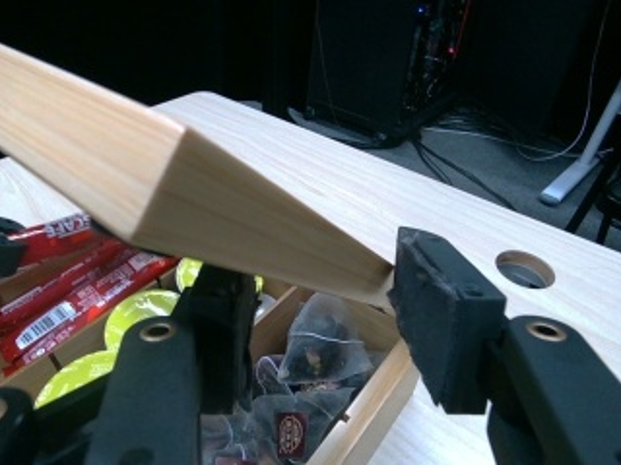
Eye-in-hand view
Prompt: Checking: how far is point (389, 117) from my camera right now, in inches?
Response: Looks like 69 in.

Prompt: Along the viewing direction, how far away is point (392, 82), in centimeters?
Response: The depth is 166 cm.

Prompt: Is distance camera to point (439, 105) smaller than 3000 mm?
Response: Yes.

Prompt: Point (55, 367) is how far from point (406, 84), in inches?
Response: That's roughly 67 in.

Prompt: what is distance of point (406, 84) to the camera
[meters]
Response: About 1.71 m.

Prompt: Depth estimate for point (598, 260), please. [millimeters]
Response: Estimated at 411 mm.

